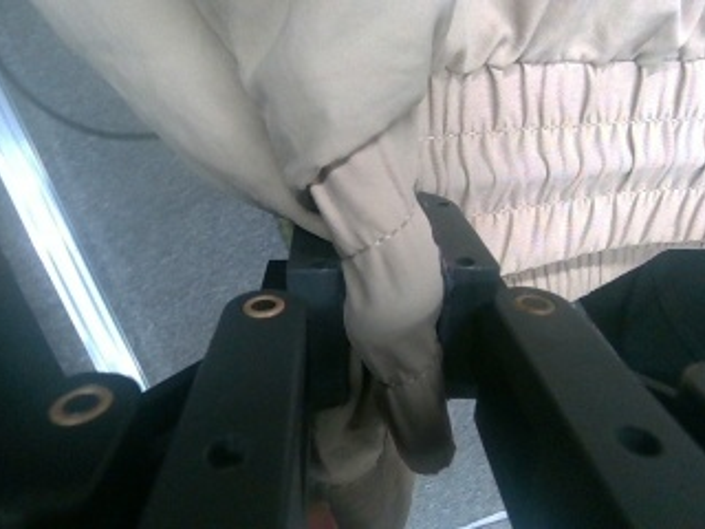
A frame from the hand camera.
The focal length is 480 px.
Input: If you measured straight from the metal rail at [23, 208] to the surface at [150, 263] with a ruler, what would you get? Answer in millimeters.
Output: My estimate is 254 millimetres.
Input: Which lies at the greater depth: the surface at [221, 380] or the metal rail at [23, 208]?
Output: The farther one is the metal rail at [23, 208].
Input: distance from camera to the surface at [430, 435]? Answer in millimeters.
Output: 90 millimetres, roughly.
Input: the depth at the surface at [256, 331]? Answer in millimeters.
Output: 75 millimetres from the camera.
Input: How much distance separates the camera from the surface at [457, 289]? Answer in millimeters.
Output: Around 85 millimetres.
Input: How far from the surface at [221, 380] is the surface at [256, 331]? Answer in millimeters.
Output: Roughly 12 millimetres in a straight line.
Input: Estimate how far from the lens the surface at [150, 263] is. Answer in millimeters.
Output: Close to 912 millimetres.
